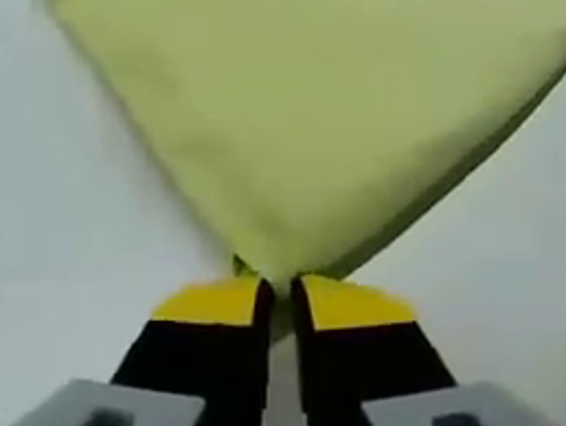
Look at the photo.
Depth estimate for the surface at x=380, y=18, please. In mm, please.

194 millimeters

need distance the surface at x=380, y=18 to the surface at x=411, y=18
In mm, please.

16 millimeters

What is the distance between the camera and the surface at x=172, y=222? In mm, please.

149 millimeters

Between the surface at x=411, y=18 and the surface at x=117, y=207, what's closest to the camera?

The surface at x=117, y=207

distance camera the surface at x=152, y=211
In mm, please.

151 millimeters

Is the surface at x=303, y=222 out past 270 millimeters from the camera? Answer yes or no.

No

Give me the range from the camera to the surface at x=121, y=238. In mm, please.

146 millimeters

